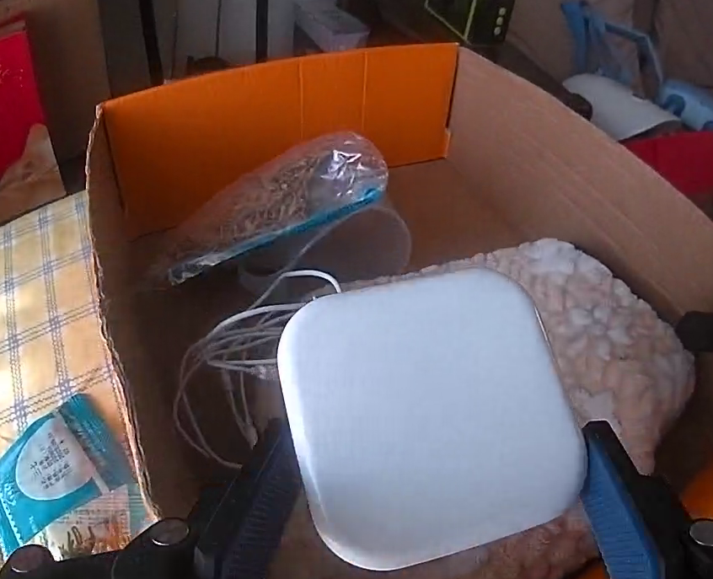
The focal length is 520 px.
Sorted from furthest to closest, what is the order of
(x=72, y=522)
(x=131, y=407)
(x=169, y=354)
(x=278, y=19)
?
(x=278, y=19) > (x=169, y=354) > (x=72, y=522) > (x=131, y=407)

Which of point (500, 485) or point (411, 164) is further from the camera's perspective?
point (411, 164)

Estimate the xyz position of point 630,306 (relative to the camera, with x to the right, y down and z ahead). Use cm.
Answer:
(13.0, 0.8, 22.4)

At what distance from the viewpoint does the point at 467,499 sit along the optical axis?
97 mm

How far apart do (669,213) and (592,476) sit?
19.0 centimetres

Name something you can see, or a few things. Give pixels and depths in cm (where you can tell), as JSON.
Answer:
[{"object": "open cardboard box", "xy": [291, 134]}, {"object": "tangled white cable", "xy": [223, 370]}, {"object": "plastic bag", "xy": [282, 201], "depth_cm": 22.8}, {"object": "fluffy peach slipper", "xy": [619, 336], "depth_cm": 20.5}]

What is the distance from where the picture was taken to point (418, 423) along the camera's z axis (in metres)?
0.102

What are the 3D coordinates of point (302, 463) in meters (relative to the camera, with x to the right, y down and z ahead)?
(-0.012, 0.035, 0.101)

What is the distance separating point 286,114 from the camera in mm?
301

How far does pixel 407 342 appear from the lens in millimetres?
109

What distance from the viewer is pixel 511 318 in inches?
4.44

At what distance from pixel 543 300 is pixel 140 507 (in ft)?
0.674

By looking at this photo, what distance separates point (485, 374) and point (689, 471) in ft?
0.598

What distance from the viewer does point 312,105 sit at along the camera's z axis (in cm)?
30.5

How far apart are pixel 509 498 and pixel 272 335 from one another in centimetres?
12.8

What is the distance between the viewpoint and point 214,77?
26.3 centimetres

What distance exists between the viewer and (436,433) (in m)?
0.101

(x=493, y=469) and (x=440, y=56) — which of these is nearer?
(x=493, y=469)
